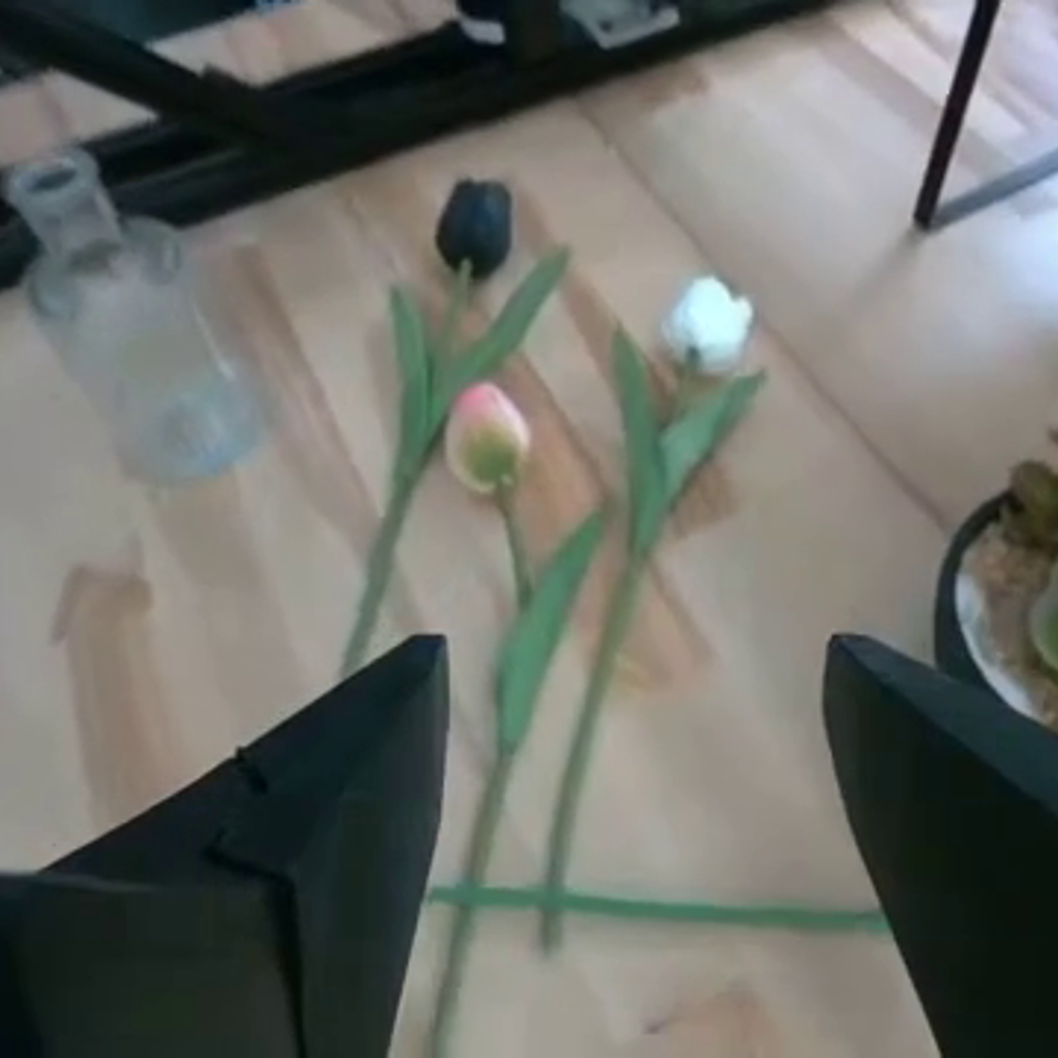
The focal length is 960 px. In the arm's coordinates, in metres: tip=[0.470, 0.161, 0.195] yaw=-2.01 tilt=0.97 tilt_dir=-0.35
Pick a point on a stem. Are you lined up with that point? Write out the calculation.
Stem: at (621, 606)
Going straight down, the gripper lands at: (704, 990)
Offset right in the image ≈ -0.020 m
Offset up in the image ≈ 0.125 m
Image right, in the arm's axes = (cos(yaw), sin(yaw)) = (cos(-2.01), sin(-2.01)) = (-0.425, -0.905)
Image up, in the arm's axes = (-sin(yaw), cos(yaw)) = (0.905, -0.425)
Move = offset right × image right + offset up × image up = -0.020 × (-0.425, -0.905) + 0.125 × (0.905, -0.425) = (0.122, -0.035) m
Target = tip + move = (0.470, 0.161) + (0.122, -0.035) = (0.592, 0.126) m
Distance to move = √(0.122² + (-0.035)²) = 0.127 m
Lined up (within 0.02 m)? 0.127 ≥ 0.02, so no
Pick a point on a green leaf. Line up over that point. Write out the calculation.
Green leaf: at (536, 630)
Going straight down, the gripper lands at: (704, 990)
Offset right in the image ≈ -0.050 m
Offset up in the image ≈ 0.115 m
Image right, in the arm's axes = (cos(yaw), sin(yaw)) = (cos(-2.01), sin(-2.01)) = (-0.425, -0.905)
Image up, in the arm's axes = (-sin(yaw), cos(yaw)) = (0.905, -0.425)
Move = offset right × image right + offset up × image up = -0.050 × (-0.425, -0.905) + 0.115 × (0.905, -0.425) = (0.125, -0.004) m
Target = tip + move = (0.470, 0.161) + (0.125, -0.004) = (0.595, 0.157) m
Distance to move = √(0.125² + (-0.004)²) = 0.125 m
Lined up already (within 0.02 m)? 0.125 ≥ 0.02, so no
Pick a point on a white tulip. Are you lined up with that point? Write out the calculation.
White tulip: at (706, 324)
Going straight down, the gripper lands at: (704, 990)
Offset right in the image ≈ 0.021 m
Offset up in the image ≈ 0.240 m
Image right, in the arm's axes = (cos(yaw), sin(yaw)) = (cos(-2.01), sin(-2.01)) = (-0.425, -0.905)
Image up, in the arm's axes = (-sin(yaw), cos(yaw)) = (0.905, -0.425)
Move = offset right × image right + offset up × image up = 0.021 × (-0.425, -0.905) + 0.240 × (0.905, -0.425) = (0.208, -0.121) m
Target = tip + move = (0.470, 0.161) + (0.208, -0.121) = (0.678, 0.040) m
Distance to move = √(0.208² + (-0.121)²) = 0.241 m
Lined up (within 0.02 m)? 0.241 ≥ 0.02, so no
